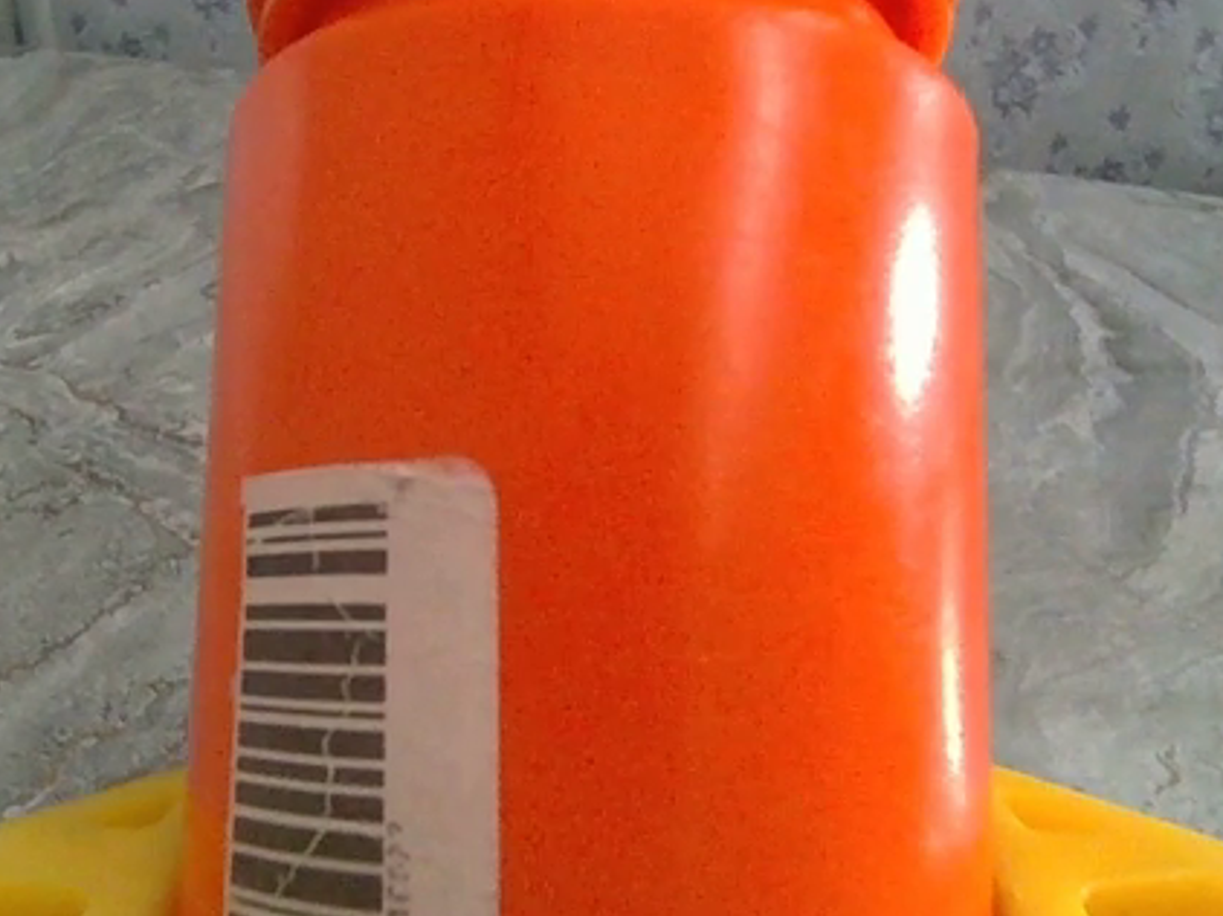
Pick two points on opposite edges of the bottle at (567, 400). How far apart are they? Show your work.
Physical span ≈ 4.6 cm
Edge pixels: (213, 400), (983, 400)
Apparent span = 983 − 213 = 770 px
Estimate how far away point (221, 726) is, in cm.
6.1
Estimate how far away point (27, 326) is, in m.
0.38
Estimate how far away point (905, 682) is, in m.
0.06
